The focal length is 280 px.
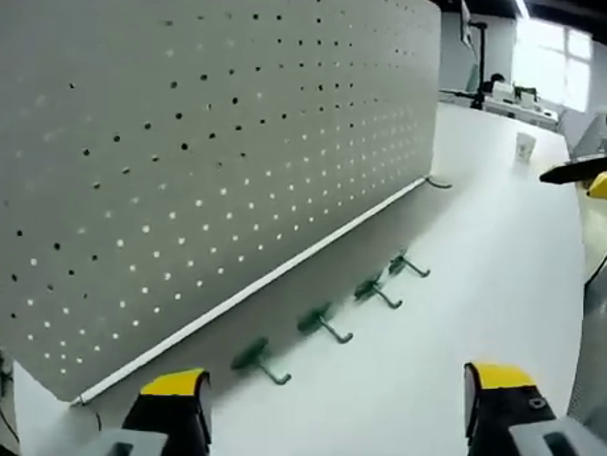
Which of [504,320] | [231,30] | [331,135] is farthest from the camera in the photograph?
[331,135]

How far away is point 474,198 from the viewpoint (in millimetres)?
458

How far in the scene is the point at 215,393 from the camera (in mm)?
209

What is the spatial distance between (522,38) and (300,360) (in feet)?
19.978

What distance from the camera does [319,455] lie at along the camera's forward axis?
6.17 inches

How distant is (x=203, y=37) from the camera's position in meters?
0.173

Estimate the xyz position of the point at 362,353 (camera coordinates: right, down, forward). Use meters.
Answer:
(0.052, 0.115, 0.232)

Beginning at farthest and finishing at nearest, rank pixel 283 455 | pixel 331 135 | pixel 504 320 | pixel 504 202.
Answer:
pixel 504 202, pixel 331 135, pixel 504 320, pixel 283 455

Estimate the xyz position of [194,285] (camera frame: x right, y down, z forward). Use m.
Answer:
(-0.109, 0.055, 0.257)

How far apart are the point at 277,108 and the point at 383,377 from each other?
263mm

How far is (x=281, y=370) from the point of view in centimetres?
22.6

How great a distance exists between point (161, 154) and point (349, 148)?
23.0 centimetres

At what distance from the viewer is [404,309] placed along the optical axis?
10.61 inches

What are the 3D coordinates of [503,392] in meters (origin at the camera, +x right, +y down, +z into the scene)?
(0.063, 0.053, 0.060)

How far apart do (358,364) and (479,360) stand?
0.385 ft

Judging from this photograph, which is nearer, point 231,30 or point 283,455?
point 283,455

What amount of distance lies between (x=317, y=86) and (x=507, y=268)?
12.89 inches

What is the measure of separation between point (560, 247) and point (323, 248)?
1.293 ft

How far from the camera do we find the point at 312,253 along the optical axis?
36.4 centimetres

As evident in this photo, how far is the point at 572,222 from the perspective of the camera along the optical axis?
362mm

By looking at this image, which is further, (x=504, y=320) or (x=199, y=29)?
(x=504, y=320)

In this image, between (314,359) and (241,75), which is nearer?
(241,75)

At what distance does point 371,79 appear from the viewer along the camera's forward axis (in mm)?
320
